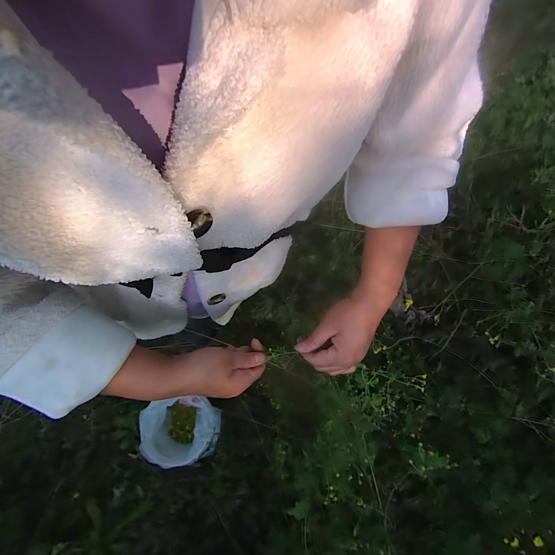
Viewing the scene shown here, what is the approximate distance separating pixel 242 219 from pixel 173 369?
0.594ft

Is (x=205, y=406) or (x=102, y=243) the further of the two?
(x=205, y=406)

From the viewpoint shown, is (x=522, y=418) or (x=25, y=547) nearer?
(x=522, y=418)

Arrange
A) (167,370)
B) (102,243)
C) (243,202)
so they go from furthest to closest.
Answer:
(167,370)
(243,202)
(102,243)

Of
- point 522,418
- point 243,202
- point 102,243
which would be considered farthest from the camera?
point 522,418

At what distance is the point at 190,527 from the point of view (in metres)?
0.883

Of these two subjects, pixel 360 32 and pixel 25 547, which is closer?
pixel 360 32

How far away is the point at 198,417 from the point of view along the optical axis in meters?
1.006

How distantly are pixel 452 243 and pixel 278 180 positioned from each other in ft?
2.450

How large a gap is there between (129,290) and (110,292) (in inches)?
0.82

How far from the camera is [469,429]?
559 millimetres

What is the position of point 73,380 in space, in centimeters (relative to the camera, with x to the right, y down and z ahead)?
(-18.1, 9.2, 25.0)

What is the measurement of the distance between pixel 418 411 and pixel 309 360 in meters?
0.370

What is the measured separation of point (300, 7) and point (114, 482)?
4.761 ft

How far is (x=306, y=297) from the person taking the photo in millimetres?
855

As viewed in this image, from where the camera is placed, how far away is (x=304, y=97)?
0.180 m

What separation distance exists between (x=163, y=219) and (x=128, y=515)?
1324 millimetres

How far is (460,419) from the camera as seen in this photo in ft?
1.875

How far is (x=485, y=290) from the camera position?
2.391ft

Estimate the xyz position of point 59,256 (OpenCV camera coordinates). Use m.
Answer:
(-0.138, -0.013, 0.178)

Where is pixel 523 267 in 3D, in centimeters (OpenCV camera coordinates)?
(49.9, -2.1, 57.1)

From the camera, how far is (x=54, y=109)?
0.095m

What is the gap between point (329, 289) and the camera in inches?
32.76
